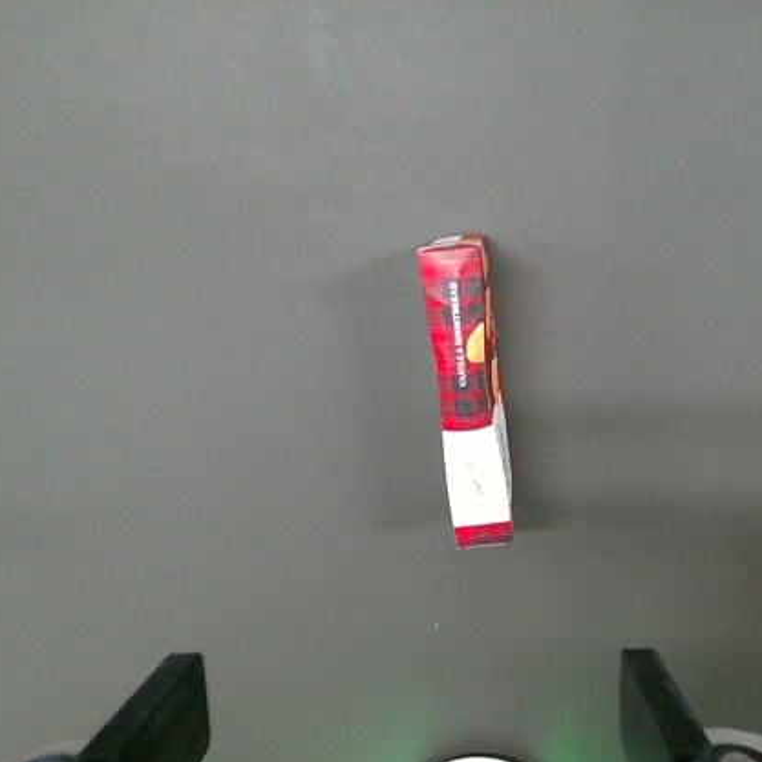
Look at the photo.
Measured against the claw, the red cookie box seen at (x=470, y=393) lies right.
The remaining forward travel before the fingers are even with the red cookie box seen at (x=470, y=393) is 12.6 inches.
